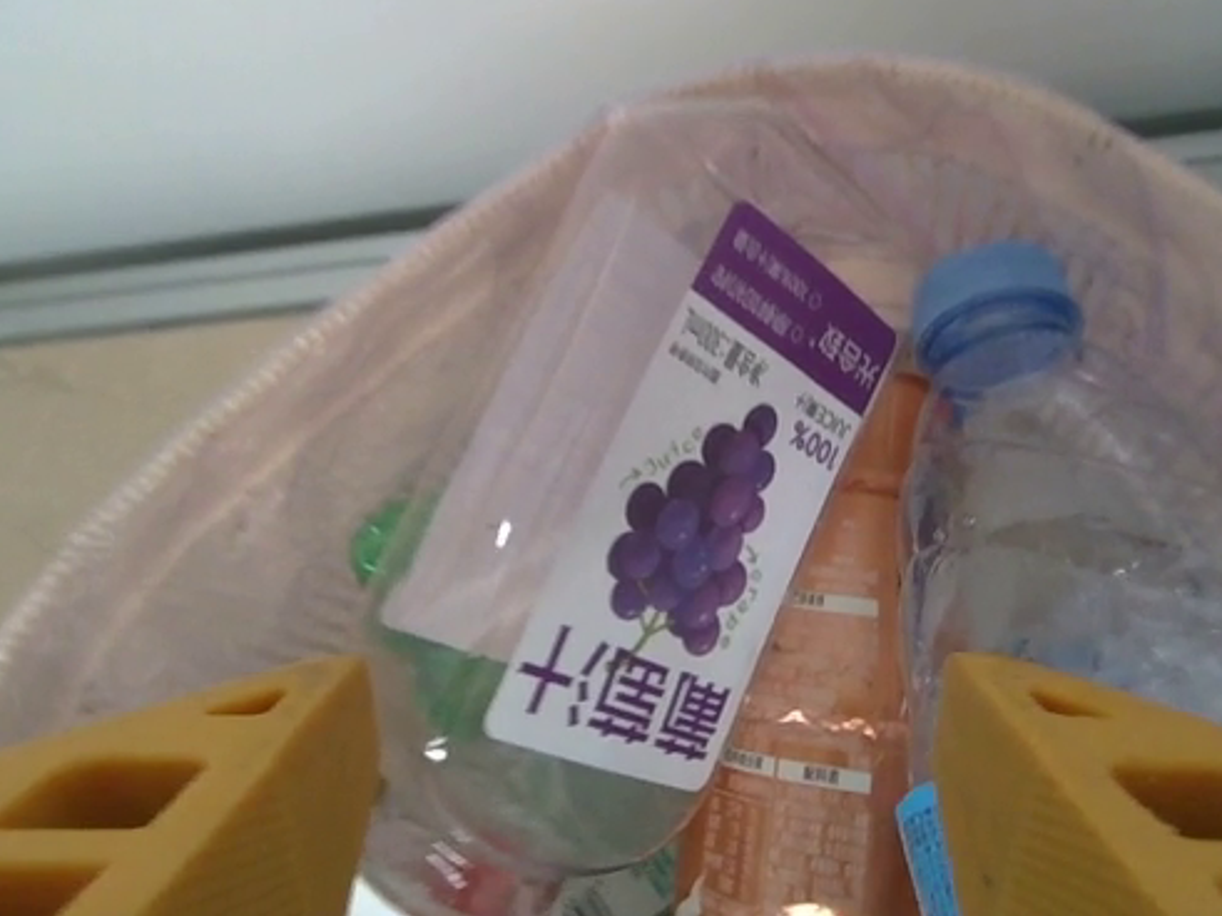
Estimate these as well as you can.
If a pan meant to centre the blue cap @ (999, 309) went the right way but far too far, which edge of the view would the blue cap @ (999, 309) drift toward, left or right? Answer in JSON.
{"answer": "left"}
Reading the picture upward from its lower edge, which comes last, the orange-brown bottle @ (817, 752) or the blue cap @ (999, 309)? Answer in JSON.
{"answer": "the blue cap"}
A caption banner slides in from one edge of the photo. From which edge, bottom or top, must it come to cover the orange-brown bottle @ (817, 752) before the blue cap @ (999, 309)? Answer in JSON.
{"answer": "bottom"}
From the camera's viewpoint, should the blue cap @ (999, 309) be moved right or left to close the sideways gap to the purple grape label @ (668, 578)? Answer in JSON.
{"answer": "left"}
